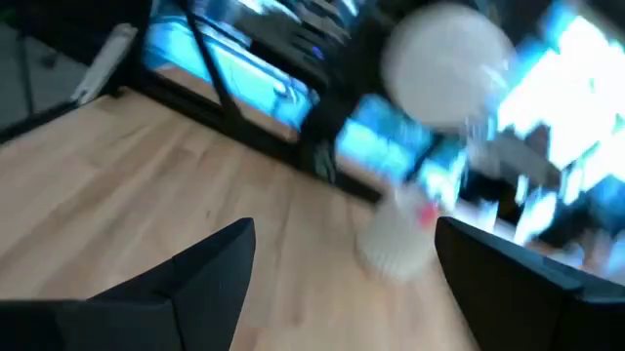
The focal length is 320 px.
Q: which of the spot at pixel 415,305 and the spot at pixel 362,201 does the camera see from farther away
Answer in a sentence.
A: It's the spot at pixel 362,201.
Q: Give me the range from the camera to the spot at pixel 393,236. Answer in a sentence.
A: Its depth is about 0.500 m.
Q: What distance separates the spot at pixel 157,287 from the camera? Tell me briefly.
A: Approximately 0.061 m.
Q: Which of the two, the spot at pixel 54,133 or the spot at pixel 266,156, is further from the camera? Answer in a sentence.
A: My answer is the spot at pixel 266,156.
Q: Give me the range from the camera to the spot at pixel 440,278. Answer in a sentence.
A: The camera is 0.634 m from the spot at pixel 440,278.
